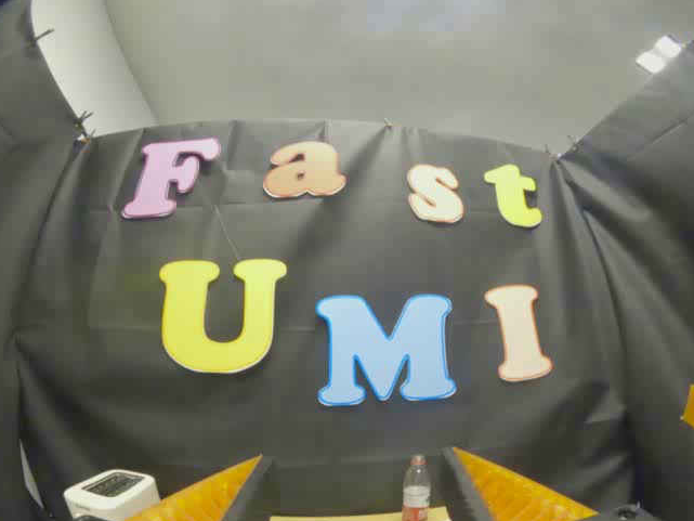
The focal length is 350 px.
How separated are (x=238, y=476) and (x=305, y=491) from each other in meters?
0.790

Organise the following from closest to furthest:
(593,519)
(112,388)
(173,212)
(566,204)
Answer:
(593,519) → (112,388) → (173,212) → (566,204)

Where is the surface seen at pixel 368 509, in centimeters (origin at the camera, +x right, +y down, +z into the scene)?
(5.7, 72.0, 67.0)

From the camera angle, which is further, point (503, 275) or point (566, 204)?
point (566, 204)

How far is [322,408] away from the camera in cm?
78.1

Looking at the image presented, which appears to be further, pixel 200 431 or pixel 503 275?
pixel 503 275

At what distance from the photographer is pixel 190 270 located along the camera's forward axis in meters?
0.911

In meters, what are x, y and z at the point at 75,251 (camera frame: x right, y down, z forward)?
(-0.885, -0.069, 0.878)

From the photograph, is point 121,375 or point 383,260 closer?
point 121,375

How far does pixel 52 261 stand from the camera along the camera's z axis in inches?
33.04

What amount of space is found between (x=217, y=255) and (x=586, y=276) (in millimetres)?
1187

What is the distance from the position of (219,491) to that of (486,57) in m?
2.966

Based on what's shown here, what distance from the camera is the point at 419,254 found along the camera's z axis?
3.401ft

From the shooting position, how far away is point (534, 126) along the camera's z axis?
100.73 inches

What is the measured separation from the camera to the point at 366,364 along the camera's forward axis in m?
0.842

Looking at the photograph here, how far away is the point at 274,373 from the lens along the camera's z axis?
2.663 ft

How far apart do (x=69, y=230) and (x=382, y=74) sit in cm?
243.6

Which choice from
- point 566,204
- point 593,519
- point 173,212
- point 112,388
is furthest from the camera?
point 566,204

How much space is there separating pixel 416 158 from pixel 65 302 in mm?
1351

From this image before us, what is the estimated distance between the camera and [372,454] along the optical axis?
736 millimetres

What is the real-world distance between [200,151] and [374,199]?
0.678 meters

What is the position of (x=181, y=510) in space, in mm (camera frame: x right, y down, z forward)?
(-57, 92, 76)

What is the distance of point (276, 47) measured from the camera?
84.51 inches
